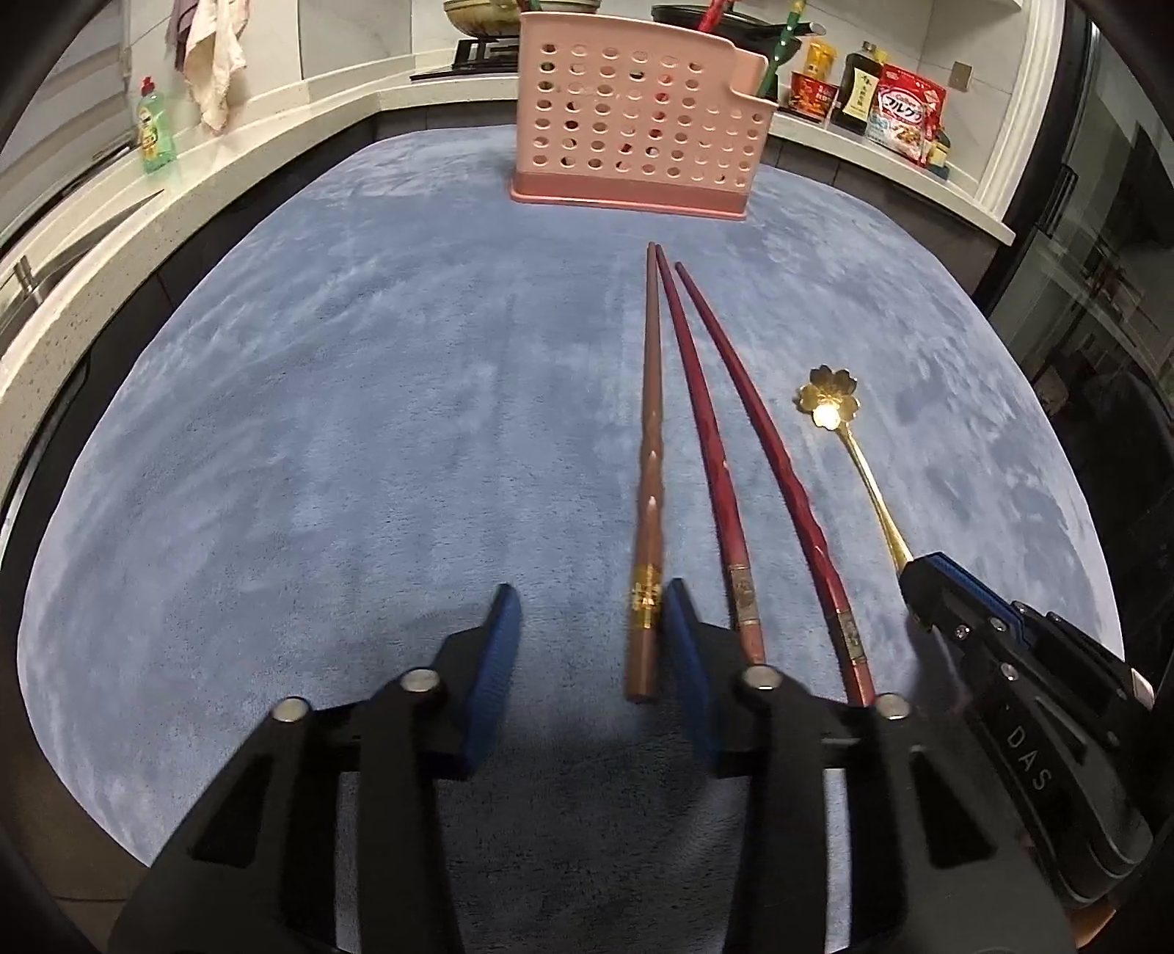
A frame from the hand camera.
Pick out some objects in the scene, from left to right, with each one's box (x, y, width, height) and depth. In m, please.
brown wooden chopstick: [625, 243, 38, 459]; 0.116 m
dark red chopstick: [655, 245, 110, 419]; 0.136 m
dark red chopstick: [676, 262, 199, 444]; 0.112 m

